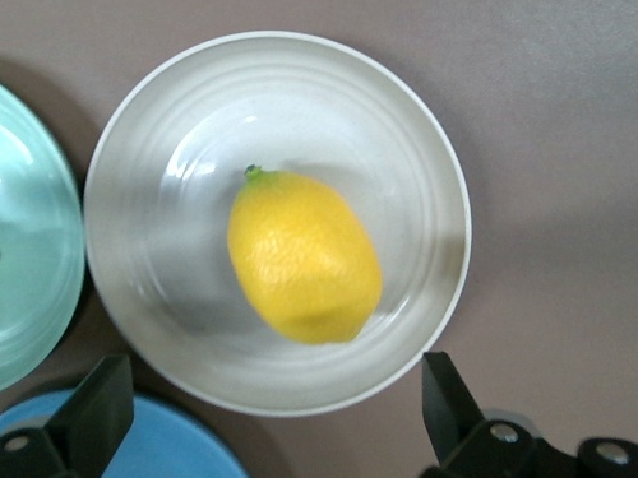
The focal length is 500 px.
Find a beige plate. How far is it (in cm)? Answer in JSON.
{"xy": [153, 255], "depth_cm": 27.6}
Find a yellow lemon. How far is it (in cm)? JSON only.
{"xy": [305, 255], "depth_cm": 20.8}
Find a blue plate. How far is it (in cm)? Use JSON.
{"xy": [161, 453], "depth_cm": 28.8}
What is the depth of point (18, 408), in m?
0.283
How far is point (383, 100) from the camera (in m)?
0.241
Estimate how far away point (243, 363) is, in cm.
27.1
